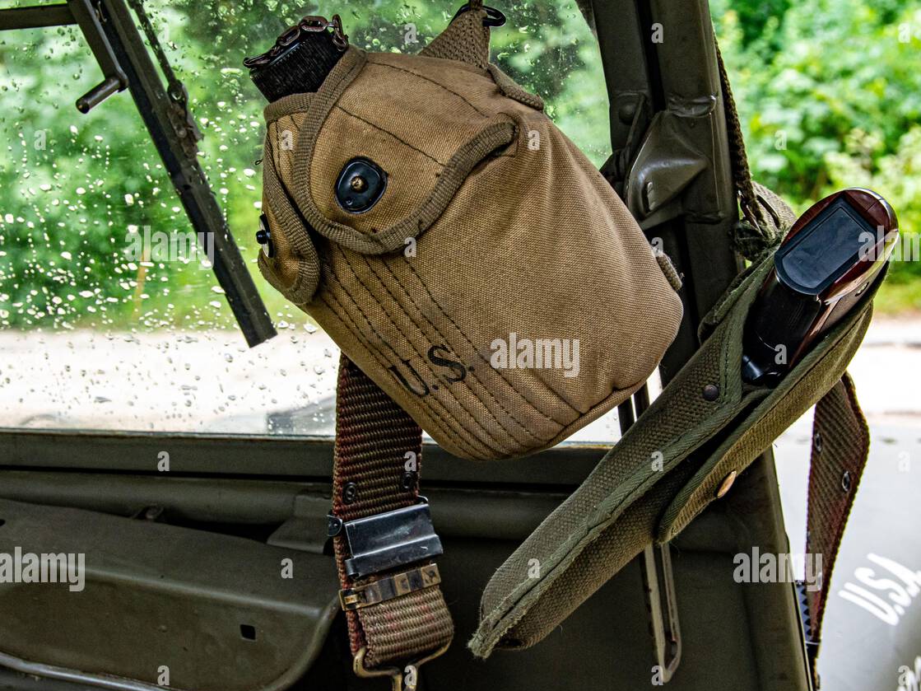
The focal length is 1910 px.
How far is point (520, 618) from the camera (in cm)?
99.1
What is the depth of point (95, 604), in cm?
112.9
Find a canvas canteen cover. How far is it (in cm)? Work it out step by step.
Pixel: (460, 248)
Edges: (316, 93), (611, 405)
Span in pixels = √((611 − 316)² + (405 − 93)²) = 429 px
Actual span ≈ 21.3 cm
Depth = focal length × actual span / span in pixels = 1910 × 21.3 / 429 = 94.8 cm
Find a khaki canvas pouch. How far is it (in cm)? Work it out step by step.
Pixel: (664, 466)
Edges: (472, 649), (873, 289)
Span in pixels = √((873 − 472)² + (649 − 289)²) = 539 px
Actual span ≈ 28.6 cm
Depth = focal length × actual span / span in pixels = 1910 × 28.6 / 539 = 101.3 cm
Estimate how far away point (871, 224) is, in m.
0.97
